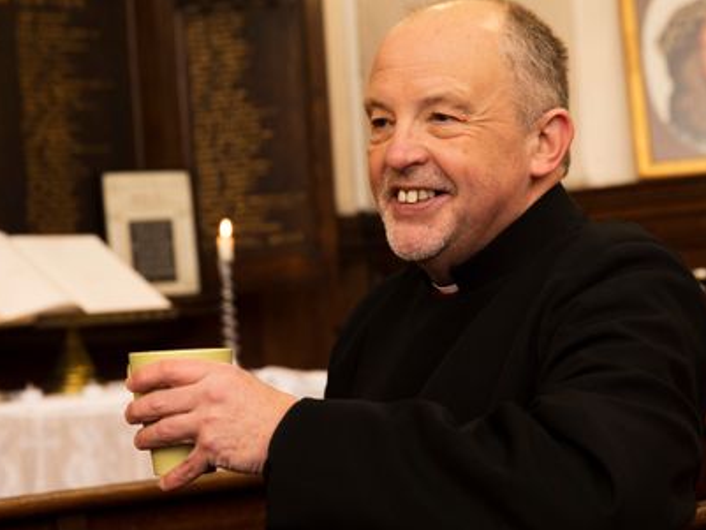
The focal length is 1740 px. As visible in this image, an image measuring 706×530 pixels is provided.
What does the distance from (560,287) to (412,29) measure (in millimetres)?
445

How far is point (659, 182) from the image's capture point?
7.87 meters

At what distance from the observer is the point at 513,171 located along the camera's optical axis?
2.46 metres

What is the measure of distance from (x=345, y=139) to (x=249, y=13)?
987mm

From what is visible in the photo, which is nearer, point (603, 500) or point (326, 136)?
point (603, 500)

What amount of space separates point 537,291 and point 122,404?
2608 mm

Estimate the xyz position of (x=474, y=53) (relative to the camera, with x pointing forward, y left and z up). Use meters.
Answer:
(2.41, -0.17, 0.29)

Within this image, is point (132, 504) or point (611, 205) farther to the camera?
point (611, 205)

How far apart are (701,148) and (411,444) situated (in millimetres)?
6824

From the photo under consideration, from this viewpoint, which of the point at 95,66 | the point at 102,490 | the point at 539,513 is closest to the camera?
the point at 539,513

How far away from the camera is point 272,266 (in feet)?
24.8

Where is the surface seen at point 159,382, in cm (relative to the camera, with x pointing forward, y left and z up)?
(203, 23, -14)

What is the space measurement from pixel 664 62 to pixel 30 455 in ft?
16.2

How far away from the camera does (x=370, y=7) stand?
8.41 metres

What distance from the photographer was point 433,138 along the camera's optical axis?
7.96ft

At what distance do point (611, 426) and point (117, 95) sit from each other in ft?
18.4

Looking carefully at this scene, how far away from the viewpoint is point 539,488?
1.94m

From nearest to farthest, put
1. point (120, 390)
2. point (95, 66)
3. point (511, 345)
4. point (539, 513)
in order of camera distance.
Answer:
point (539, 513)
point (511, 345)
point (120, 390)
point (95, 66)

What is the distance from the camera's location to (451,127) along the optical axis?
2418 millimetres

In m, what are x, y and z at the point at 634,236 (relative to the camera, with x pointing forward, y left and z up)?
(2.31, -0.37, 0.04)

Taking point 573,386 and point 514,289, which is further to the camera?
point 514,289

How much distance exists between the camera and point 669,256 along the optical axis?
229 centimetres

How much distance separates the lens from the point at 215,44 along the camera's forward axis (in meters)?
7.65
